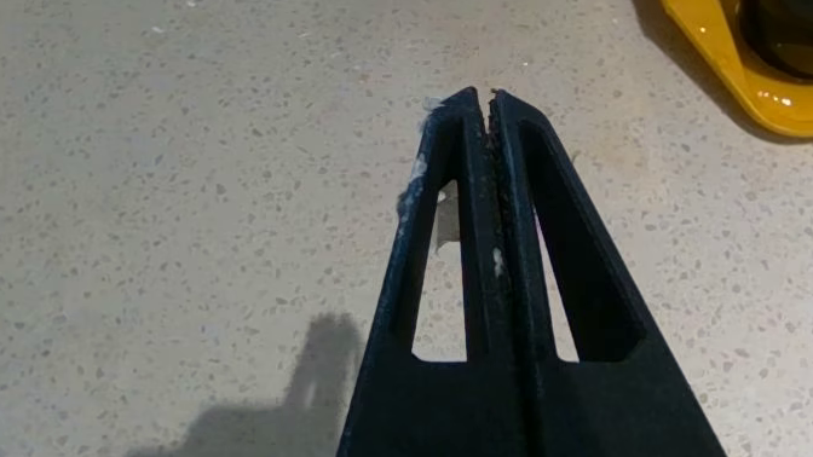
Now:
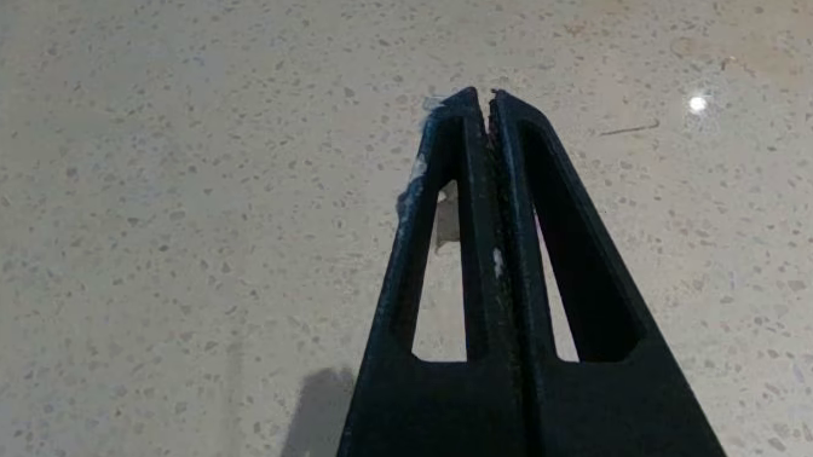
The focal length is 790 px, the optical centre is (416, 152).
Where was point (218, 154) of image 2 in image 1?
[97, 256]
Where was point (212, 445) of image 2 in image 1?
out of view
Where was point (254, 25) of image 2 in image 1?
[137, 114]
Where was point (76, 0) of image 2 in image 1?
out of view
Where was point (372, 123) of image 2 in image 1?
[239, 223]
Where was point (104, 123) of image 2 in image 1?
out of view
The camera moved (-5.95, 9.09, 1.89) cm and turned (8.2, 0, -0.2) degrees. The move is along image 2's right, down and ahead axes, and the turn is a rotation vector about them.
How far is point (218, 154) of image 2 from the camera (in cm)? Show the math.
Same point in image 1: (97, 256)
Lens distortion: small
Without the rotation = (97, 256) rotated by (-8.2, 0, 0.2) degrees = (87, 373)
Shift in y = 373 - 154 = 219 px
Pixels from centre = 373 - 152 = 221 px
Depth = (focal length · move down - pixels from centre · move ahead) / shift = (790 · 9.09 - 221 · 1.89) / 219 = (7181.1 - 417.69) / 219 = 6763.41 / 219 = 30.9 cm
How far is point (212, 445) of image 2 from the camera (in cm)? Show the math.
Same point in image 1: out of view, so can't triangulate
Estimated depth ≈ 24.1 cm
